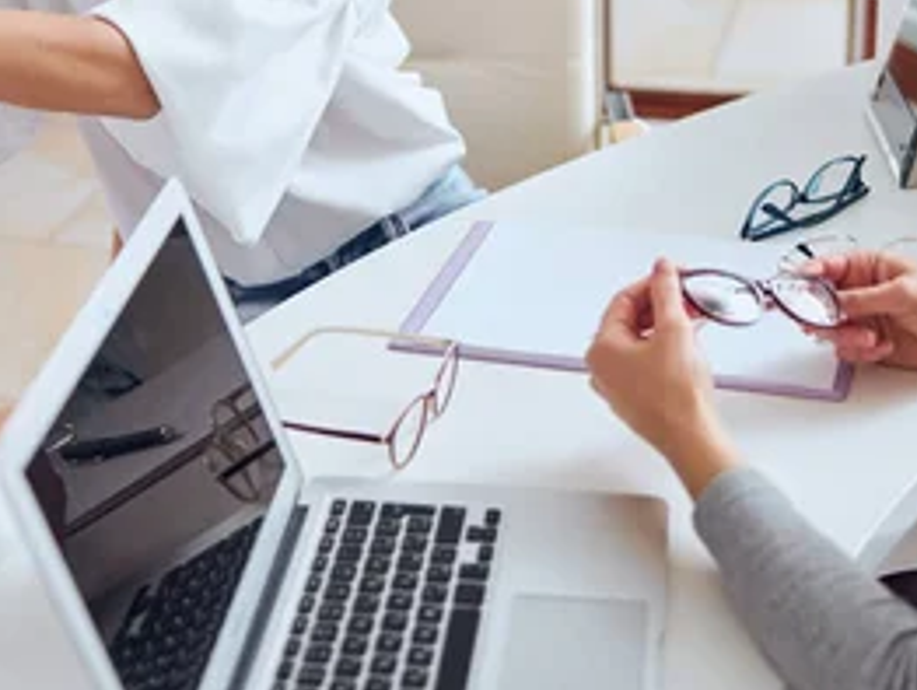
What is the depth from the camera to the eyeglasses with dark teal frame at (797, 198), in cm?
161.7
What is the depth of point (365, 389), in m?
1.29
